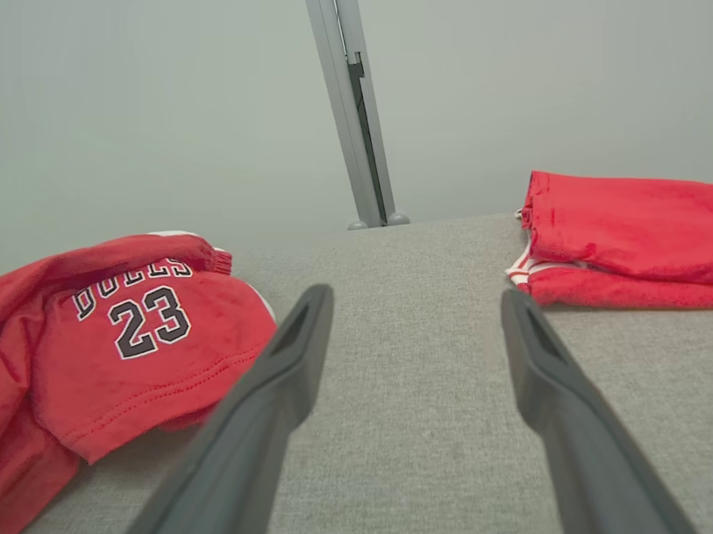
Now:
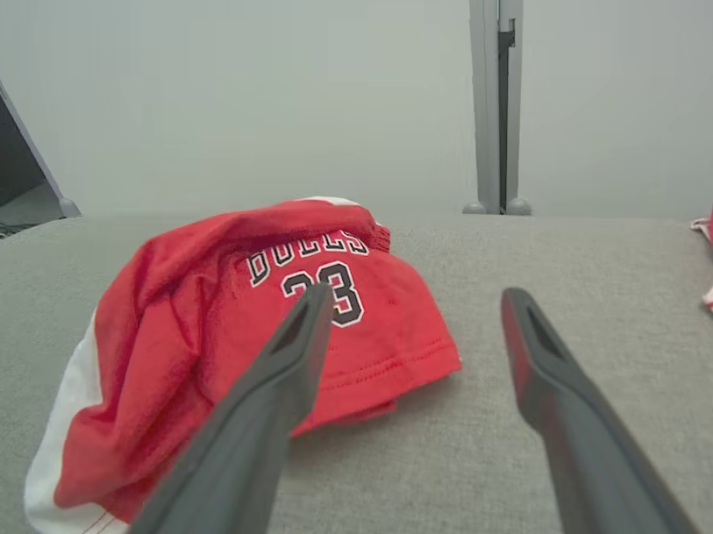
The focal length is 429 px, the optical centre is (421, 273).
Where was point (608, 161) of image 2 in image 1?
[467, 170]
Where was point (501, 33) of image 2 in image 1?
[350, 65]
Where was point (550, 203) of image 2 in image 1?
[426, 212]
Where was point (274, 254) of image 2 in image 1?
[99, 288]
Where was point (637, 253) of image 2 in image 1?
[464, 244]
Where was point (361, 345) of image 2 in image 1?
[190, 356]
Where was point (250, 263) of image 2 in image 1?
[76, 299]
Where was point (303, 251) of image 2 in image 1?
[127, 281]
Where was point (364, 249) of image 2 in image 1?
[188, 272]
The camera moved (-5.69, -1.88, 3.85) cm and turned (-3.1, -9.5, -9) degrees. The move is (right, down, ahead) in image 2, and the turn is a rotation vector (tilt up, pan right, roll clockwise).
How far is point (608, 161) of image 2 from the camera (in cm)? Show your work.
Same point in image 1: (467, 170)
Lens distortion: small
Without the rotation = (467, 170) rotated by (3.1, 9.5, 9) degrees = (560, 156)
Parallax in x = 560 - 608 = -48 px
Pixels from centre = 560 - 421 = 139 px
Depth = (focal length * move right - pixels from centre * move ahead) / parallax = (429 * (-5.69) - 139 * 3.85) / (-48) = (-2441.01 - 535.15) / (-48) = -2976.16 / (-48) = 62.0 cm
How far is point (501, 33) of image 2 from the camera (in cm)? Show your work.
Same point in image 1: (350, 65)
Lens distortion: small
Without the rotation = (350, 65) rotated by (3.1, 9.5, 9) degrees = (456, 34)
Parallax in x = 456 - 501 = -45 px
Pixels from centre = 456 - 421 = 35 px
Depth = (focal length * move right - pixels from centre * move ahead) / parallax = (429 * (-5.69) - 35 * 3.85) / (-45) = (-2441.01 - 134.75) / (-45) = -2575.76 / (-45) = 57.2 cm
